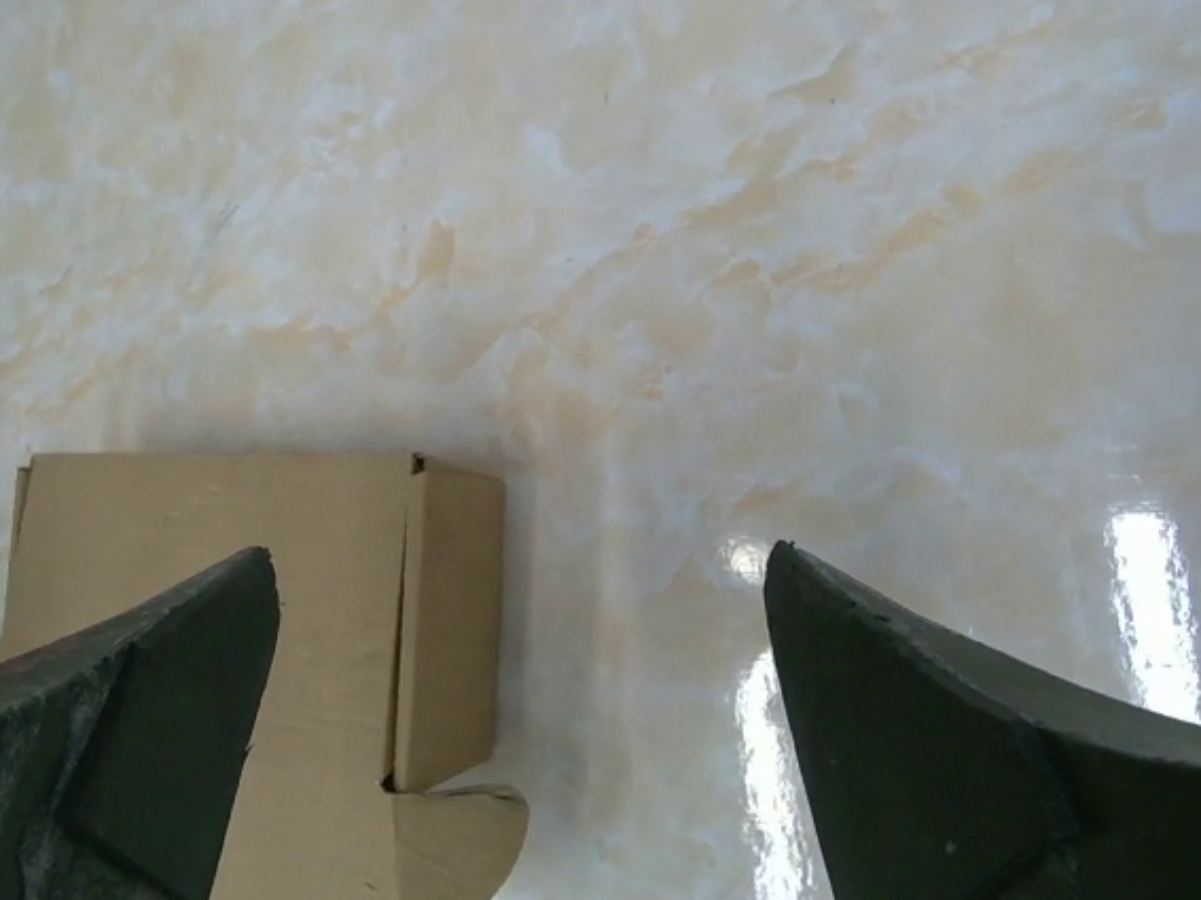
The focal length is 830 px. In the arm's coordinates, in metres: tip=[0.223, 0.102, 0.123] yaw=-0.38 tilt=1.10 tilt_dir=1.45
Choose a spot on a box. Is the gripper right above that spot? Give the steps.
Box: pixel (344, 846)
Spot straight below the gripper: (694, 577)
Gap right in the image ≈ -0.087 m
Gap up in the image ≈ -0.076 m
Image right, in the arm's axes = (cos(yaw), sin(yaw)) = (cos(-0.38), sin(-0.38)) = (0.929, -0.371)
Image up, in the arm's axes = (-sin(yaw), cos(yaw)) = (0.371, 0.929)
Move = gap right × image right + gap up × image up = -0.087 × (0.929, -0.371) + (-0.076) × (0.371, 0.929) = (-0.109, -0.038) m
New position = tip + move = (0.223, 0.102) + (-0.109, -0.038) = (0.114, 0.064) m
Length of the move = √((-0.109)² + (-0.038)²) = 0.115 m
Lined up (within 0.02 m)? 0.115 ≥ 0.02, so no
